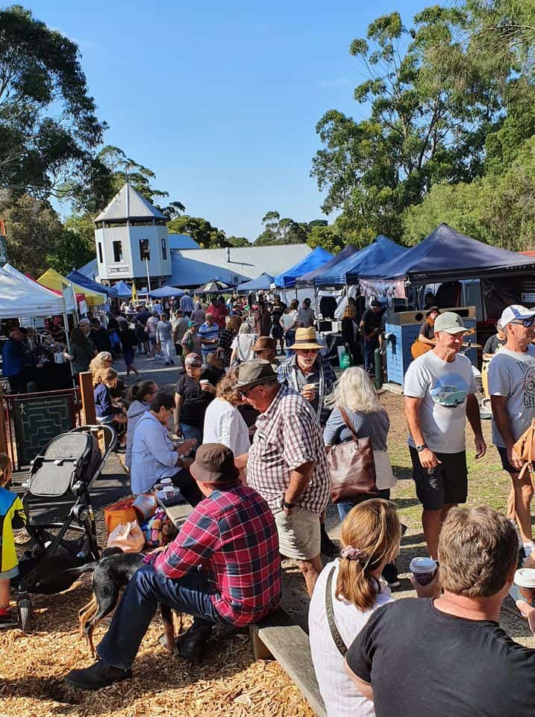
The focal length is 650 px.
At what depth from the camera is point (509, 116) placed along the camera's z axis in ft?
127

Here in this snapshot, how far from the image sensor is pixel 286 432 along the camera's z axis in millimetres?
3748

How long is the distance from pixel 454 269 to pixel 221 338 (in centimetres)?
486

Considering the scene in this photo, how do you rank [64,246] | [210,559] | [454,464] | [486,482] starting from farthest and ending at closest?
[64,246]
[486,482]
[454,464]
[210,559]

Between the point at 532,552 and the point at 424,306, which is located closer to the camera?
the point at 532,552

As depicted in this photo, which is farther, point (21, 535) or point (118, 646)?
point (21, 535)

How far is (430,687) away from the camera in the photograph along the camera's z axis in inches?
68.6

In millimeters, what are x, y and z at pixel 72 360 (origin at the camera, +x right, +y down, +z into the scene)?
(-3655, 35, 12164)

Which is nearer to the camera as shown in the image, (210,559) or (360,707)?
(360,707)

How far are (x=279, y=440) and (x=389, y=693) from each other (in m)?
2.03

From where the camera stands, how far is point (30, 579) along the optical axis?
4574 mm

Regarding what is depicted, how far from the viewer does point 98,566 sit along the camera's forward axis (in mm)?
3920

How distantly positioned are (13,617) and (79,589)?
0.63m

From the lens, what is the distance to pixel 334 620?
2424 millimetres

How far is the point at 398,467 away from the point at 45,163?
31224 millimetres

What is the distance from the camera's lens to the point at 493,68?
75.9 feet

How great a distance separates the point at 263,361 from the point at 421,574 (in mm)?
1815

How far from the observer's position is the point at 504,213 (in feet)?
99.5

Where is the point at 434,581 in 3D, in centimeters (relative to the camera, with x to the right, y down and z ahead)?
(65, 87, 254)

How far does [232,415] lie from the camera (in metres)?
5.05

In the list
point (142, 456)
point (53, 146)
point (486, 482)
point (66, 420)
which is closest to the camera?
point (142, 456)

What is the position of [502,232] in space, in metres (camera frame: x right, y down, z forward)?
(11.17, -5.98, 30.81)

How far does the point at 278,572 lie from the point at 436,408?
1590 mm
